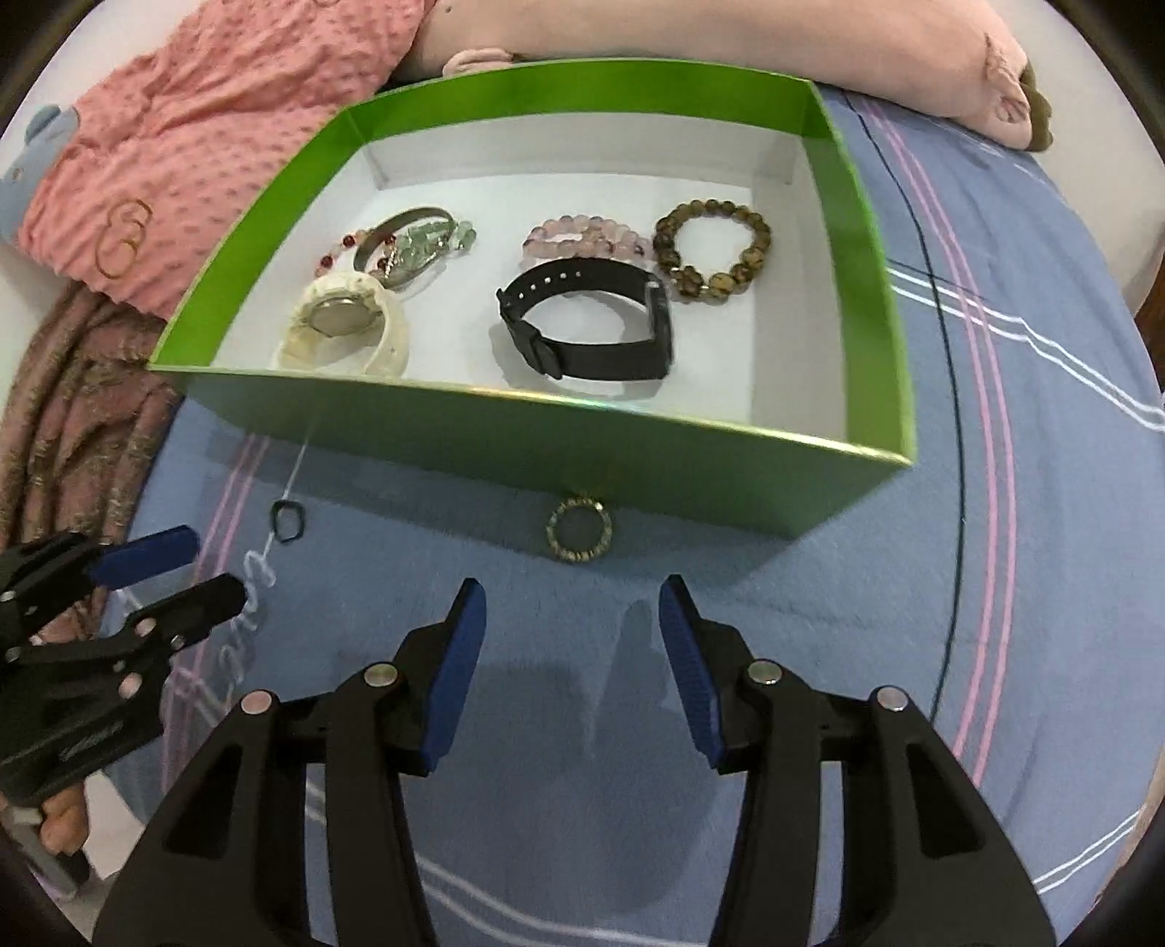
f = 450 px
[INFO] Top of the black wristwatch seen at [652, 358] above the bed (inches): 1.3
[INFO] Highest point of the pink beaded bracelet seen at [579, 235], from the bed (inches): 1.0
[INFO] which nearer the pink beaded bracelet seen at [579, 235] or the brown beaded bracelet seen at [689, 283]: brown beaded bracelet
